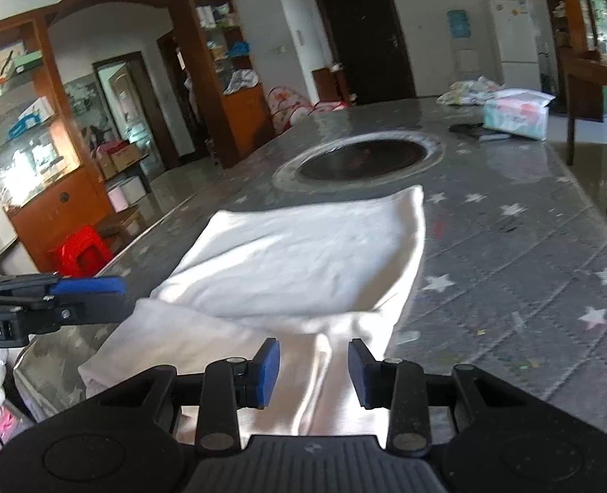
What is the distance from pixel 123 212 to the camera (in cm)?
201.7

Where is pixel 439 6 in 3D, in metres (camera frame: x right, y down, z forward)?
(1.688, -3.108, 3.061)

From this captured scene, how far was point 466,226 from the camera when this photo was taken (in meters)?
0.298

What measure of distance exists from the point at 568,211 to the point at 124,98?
5.404 meters

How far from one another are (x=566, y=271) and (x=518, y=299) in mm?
61

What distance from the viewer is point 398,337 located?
212mm

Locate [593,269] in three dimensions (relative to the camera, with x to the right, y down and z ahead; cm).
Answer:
(24.5, 1.4, 19.5)

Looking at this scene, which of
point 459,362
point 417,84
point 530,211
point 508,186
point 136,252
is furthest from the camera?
point 417,84

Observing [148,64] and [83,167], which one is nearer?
[83,167]

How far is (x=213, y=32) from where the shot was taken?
10.290 ft

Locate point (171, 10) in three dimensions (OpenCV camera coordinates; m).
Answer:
(-1.435, -2.569, 2.623)

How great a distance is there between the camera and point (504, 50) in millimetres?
2732

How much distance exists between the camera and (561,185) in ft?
1.021

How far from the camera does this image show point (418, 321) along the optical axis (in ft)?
0.717

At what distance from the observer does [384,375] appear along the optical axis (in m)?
0.088

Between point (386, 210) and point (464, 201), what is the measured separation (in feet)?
0.305

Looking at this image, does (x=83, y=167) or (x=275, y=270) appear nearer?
(x=275, y=270)

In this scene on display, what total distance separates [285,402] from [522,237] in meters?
0.256

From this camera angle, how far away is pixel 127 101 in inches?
163.66

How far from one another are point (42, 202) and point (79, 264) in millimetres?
541

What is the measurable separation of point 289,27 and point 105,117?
2831mm

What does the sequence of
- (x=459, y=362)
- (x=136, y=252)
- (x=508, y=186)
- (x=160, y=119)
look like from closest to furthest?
(x=459, y=362) < (x=508, y=186) < (x=136, y=252) < (x=160, y=119)
